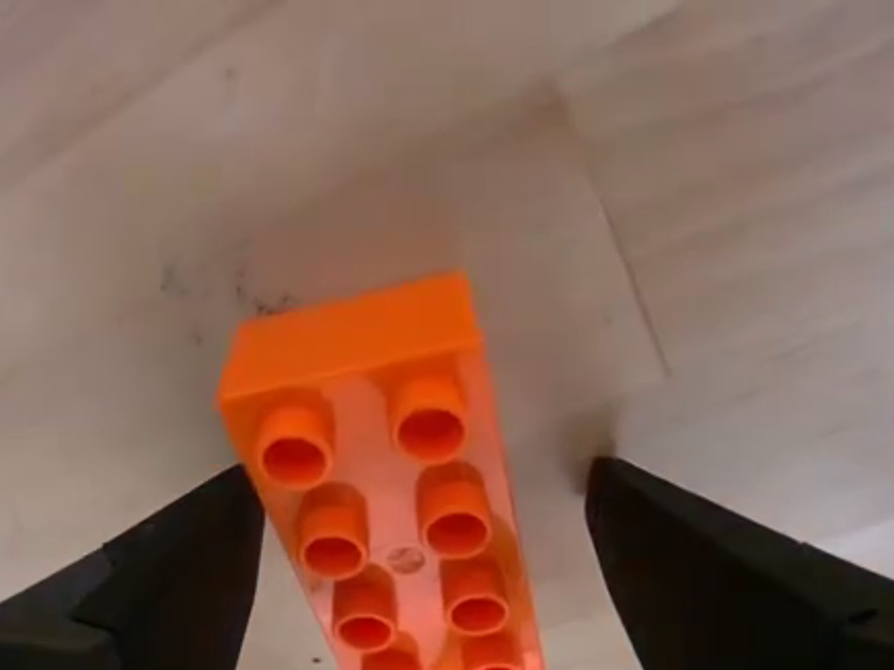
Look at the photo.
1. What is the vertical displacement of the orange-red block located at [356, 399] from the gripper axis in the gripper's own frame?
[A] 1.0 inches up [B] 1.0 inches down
A
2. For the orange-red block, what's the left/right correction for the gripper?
0.4 inches to the left
